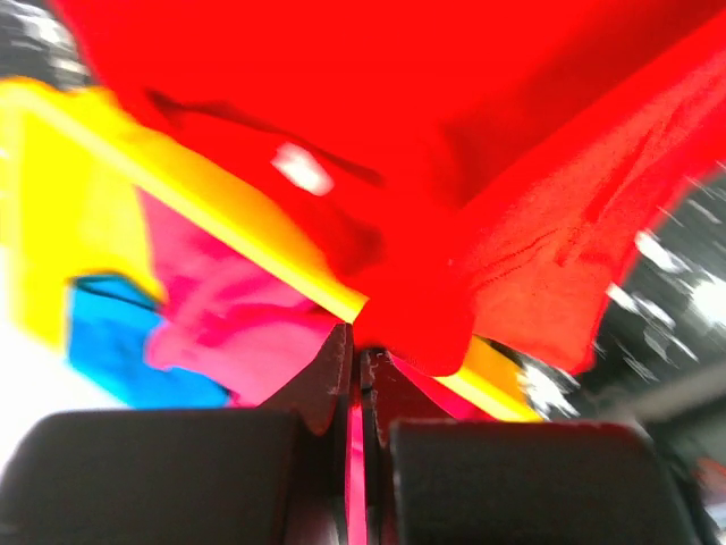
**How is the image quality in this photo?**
The photo is bright and overexposed in places, with much of it blurry and the colours very saturated.

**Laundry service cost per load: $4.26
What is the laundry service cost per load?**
The laundry service costs $4.26 per load.

**From where this photo was taken, how far away is point (556,117)? A rough figure will do. Reply in plain English.**
It's 209 millimetres away.

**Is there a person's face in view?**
No, there isn't one.

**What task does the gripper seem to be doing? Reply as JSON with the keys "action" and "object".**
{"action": "gripping or picking up", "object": "red cloth"}

